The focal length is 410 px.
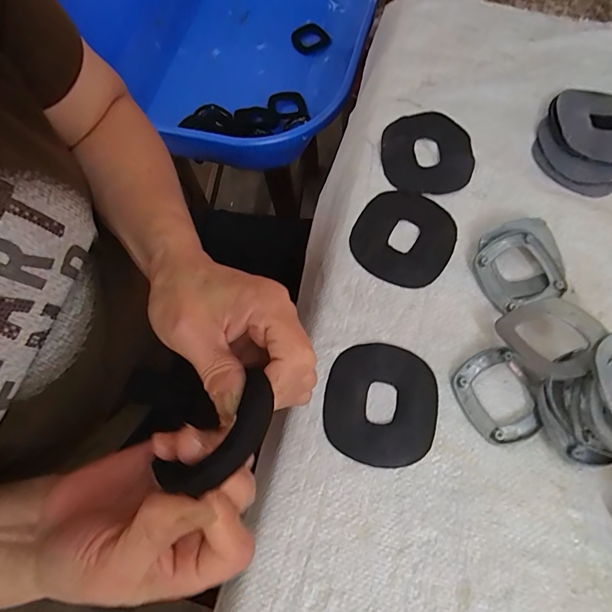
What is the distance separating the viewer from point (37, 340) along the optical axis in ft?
0.765

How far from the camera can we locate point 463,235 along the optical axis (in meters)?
0.331

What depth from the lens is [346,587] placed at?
0.821 ft

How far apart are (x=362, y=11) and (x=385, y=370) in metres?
0.703

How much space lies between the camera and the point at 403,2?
42.0 cm

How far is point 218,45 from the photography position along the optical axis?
75.2 centimetres

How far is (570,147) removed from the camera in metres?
0.350

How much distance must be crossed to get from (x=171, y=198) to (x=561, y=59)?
389 millimetres

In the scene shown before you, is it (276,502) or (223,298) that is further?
(276,502)

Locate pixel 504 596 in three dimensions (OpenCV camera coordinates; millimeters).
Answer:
(120, 175, 247)

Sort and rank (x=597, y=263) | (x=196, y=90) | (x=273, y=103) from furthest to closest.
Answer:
(x=196, y=90), (x=273, y=103), (x=597, y=263)

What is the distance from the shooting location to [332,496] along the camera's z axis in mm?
267

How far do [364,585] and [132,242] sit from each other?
261mm

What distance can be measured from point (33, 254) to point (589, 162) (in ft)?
1.368

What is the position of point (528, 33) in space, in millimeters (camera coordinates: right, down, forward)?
(219, -268, 404)

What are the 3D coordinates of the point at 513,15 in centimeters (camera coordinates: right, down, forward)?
(20.8, -29.1, 41.1)

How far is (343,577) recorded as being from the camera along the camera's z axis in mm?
252

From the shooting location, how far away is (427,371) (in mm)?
294

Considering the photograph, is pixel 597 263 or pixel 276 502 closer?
pixel 276 502

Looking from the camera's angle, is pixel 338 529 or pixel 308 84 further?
pixel 308 84

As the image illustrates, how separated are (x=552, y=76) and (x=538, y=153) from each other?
9.4 cm

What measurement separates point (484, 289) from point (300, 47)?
0.639 metres

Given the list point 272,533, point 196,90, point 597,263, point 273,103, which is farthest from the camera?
point 196,90
